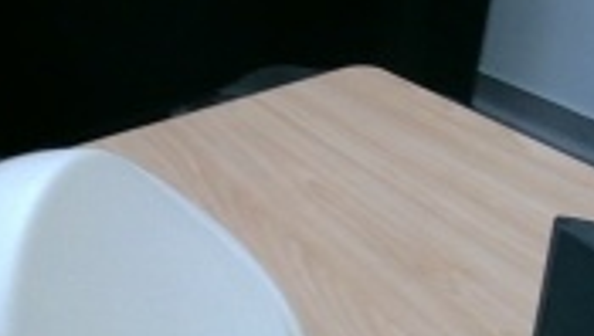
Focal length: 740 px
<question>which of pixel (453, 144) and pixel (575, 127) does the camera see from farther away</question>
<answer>pixel (575, 127)</answer>
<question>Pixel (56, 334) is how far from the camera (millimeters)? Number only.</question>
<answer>156</answer>
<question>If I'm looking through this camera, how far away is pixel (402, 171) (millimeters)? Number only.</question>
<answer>573</answer>
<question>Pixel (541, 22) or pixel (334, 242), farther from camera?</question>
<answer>pixel (541, 22)</answer>
